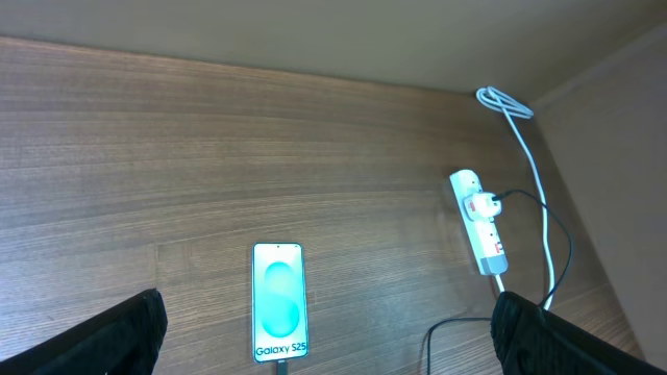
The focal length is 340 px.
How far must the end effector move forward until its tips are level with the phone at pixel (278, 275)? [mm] 280
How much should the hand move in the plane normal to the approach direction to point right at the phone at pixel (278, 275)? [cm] 7.4 left / 22.9 down
